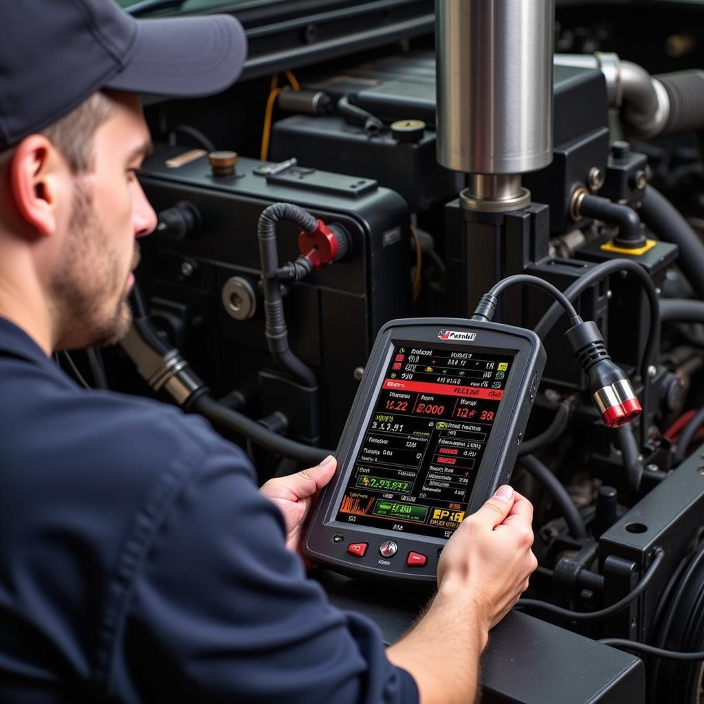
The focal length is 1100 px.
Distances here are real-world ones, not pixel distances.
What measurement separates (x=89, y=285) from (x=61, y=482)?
0.20 m

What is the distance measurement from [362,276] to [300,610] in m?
0.78

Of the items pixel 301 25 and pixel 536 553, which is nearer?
pixel 536 553

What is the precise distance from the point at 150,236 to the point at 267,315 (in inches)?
12.7

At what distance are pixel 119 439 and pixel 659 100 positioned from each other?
1.51m

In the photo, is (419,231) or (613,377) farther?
(419,231)

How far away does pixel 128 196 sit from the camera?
88 centimetres

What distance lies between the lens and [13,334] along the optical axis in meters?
0.79

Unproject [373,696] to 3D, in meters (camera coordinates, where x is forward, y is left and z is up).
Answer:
(0.79, -0.02, -0.25)

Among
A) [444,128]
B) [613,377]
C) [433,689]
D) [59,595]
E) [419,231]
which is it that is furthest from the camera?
[419,231]

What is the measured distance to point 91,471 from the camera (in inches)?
28.1

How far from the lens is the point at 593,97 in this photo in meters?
1.64

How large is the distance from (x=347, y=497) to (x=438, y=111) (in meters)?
0.53

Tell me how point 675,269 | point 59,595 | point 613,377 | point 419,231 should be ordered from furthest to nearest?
point 675,269 > point 419,231 > point 613,377 > point 59,595

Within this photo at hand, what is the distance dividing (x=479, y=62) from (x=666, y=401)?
60cm

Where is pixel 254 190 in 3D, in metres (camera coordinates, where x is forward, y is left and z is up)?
(1.58, 0.14, 0.23)

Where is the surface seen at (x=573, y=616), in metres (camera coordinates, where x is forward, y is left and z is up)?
(1.21, -0.24, -0.29)

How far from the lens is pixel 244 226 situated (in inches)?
62.5

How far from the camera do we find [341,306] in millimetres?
1527

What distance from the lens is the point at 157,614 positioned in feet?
2.31

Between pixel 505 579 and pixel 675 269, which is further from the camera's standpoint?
pixel 675 269

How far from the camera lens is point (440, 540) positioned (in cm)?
111

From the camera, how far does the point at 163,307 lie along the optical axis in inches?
68.9
